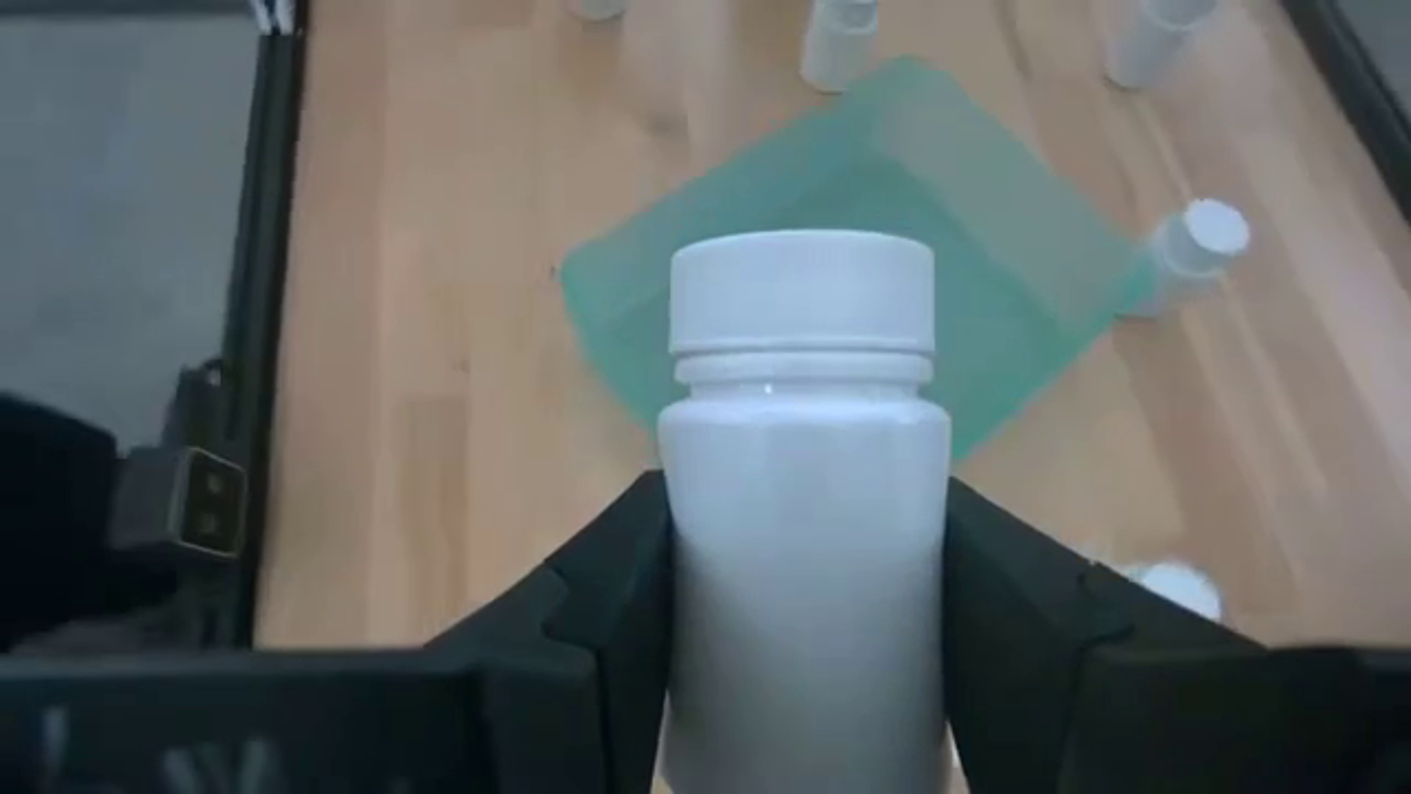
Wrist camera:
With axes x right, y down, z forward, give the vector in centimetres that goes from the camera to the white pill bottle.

1.2, 1.2, 8.1

